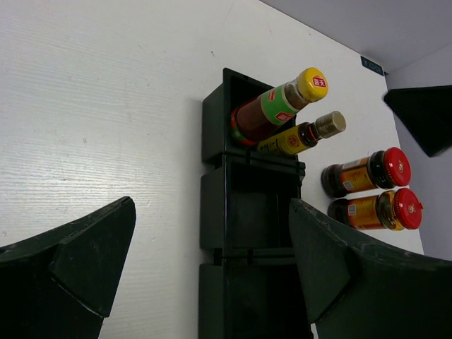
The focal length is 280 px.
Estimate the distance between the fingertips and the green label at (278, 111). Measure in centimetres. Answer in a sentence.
The distance separating the green label at (278, 111) from the fingertips is 18.4cm.
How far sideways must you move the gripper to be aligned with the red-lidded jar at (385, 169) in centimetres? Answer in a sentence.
The lateral shift required before the jaws line up with the red-lidded jar at (385, 169) is 26.5cm to the right.
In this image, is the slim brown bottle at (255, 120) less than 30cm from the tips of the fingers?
Yep.
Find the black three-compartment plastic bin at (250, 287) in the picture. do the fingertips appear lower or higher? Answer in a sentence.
In the picture, the fingertips appear higher than the black three-compartment plastic bin at (250, 287).
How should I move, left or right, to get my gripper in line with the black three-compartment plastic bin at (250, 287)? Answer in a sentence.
For alignment with the black three-compartment plastic bin at (250, 287), the direction of travel is right.
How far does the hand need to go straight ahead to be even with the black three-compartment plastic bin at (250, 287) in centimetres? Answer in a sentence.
Moving straight along its axis, the tool tip reaches the level of the black three-compartment plastic bin at (250, 287) after 4.2cm.
